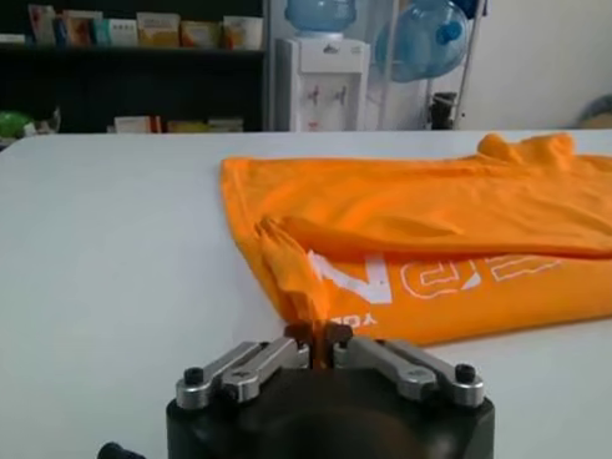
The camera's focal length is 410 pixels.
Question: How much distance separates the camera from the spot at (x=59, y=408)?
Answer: It's roughly 18.2 cm from the lens.

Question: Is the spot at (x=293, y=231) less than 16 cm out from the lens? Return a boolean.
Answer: false

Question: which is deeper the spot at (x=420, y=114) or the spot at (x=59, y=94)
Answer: I'd go with the spot at (x=420, y=114).

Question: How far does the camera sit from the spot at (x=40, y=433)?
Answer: The depth is 17.0 cm.

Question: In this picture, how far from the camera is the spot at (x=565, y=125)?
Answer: Maybe 223.3 cm.

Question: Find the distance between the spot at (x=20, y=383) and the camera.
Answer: I'd estimate 19.2 cm.

